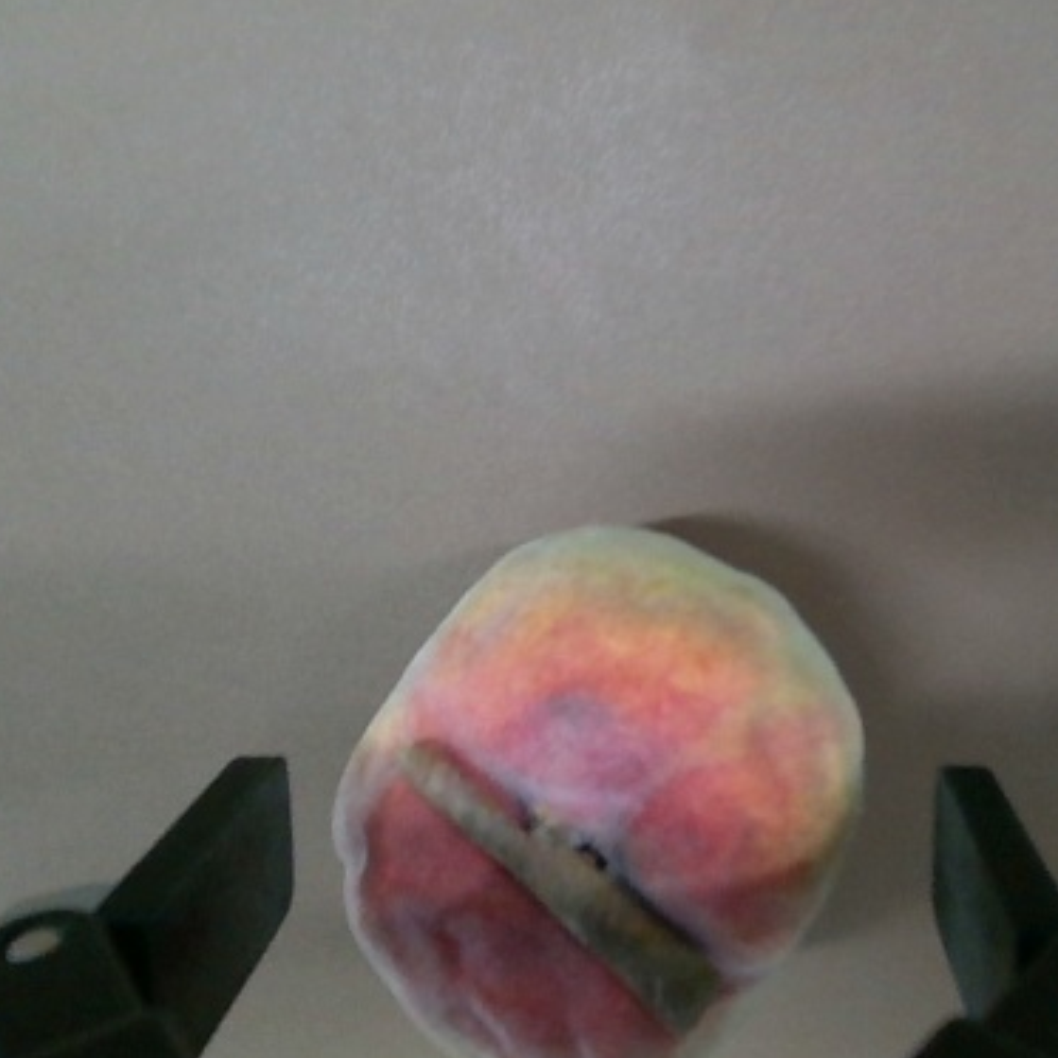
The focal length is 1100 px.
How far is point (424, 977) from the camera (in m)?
0.145
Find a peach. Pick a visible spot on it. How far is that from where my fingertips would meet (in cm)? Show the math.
Where the fingertips would meet: at (621, 789), depth ≈ 16.4 cm
Peach: at (594, 812), depth ≈ 14.1 cm
Ahead = object depth − fingertip depth = 14.1 − 16.4 = -2.3 cm
Right of the fingertips ≈ -0.2 cm
Down from the fingertips ≈ -0.5 cm
Total distance = √(ahead² + right² + down²) = √((-2.3)² + (-0.2)² + (-0.5)²) = 2.4 cm
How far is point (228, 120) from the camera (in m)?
0.206
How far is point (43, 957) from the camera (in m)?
0.103
